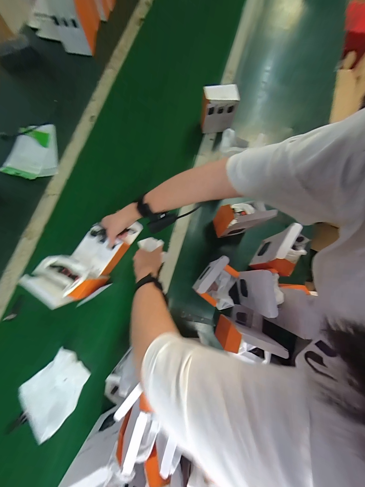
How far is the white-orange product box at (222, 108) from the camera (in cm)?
56.4
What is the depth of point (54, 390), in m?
0.438
